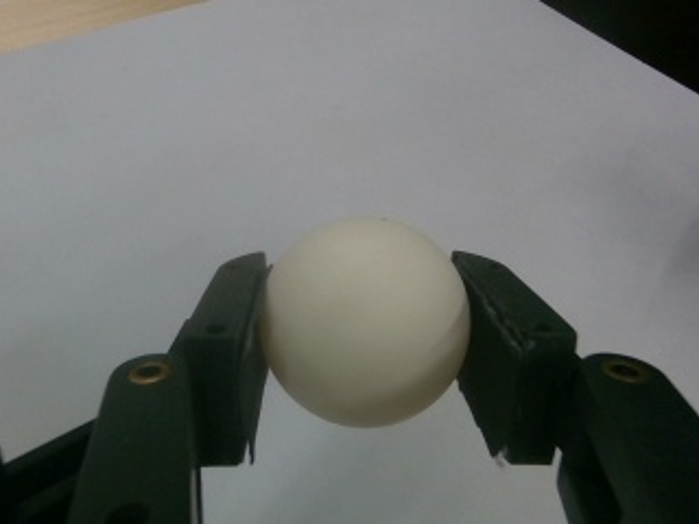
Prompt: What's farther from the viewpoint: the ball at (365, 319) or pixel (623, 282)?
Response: pixel (623, 282)

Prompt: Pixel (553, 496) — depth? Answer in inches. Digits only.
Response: 8.3

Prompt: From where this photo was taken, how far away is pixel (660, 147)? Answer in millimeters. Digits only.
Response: 388

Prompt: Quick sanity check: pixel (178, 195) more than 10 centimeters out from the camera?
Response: Yes.

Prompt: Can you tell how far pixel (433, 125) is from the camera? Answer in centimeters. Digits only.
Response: 33.7

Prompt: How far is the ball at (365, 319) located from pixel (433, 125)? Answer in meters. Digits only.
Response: 0.294

